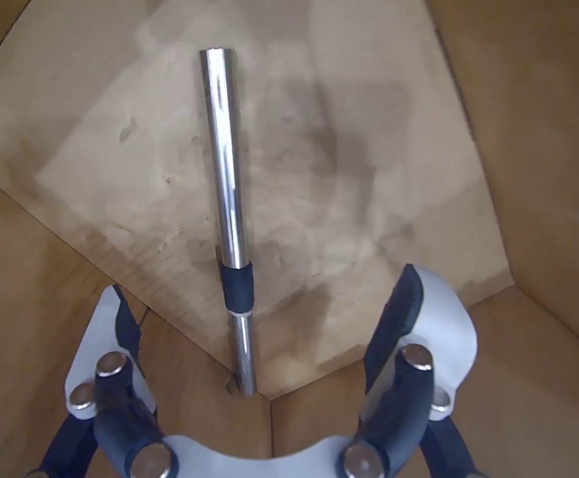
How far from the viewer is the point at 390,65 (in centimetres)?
14.0

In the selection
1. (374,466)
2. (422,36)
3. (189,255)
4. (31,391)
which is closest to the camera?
(374,466)

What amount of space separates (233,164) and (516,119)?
0.12m

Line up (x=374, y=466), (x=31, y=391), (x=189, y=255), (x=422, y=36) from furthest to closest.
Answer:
(x=189, y=255)
(x=422, y=36)
(x=31, y=391)
(x=374, y=466)

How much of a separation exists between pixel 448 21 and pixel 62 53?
167 millimetres

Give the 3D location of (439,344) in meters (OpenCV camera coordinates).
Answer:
(0.044, 0.032, 0.084)

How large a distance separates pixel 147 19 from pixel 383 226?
0.520 ft

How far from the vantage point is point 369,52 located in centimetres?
13.7

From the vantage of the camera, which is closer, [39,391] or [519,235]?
[39,391]

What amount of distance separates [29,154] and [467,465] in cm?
21.7

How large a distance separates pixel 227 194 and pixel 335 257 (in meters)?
0.08

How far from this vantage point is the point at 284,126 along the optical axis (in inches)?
5.82

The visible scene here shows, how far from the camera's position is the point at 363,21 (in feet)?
0.43

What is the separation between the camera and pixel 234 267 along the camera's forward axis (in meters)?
0.17

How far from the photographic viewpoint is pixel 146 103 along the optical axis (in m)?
0.14

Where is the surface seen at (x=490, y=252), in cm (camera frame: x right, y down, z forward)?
(13.3, 1.1, 19.5)

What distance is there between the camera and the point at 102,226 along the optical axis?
157mm

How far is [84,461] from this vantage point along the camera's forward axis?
0.227ft

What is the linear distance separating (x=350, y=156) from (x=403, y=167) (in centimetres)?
3.1

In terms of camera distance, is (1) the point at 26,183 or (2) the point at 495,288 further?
(2) the point at 495,288

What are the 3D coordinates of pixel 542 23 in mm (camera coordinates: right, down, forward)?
(73, -62, 82)

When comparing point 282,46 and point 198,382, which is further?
point 198,382

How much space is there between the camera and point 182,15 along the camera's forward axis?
0.402ft
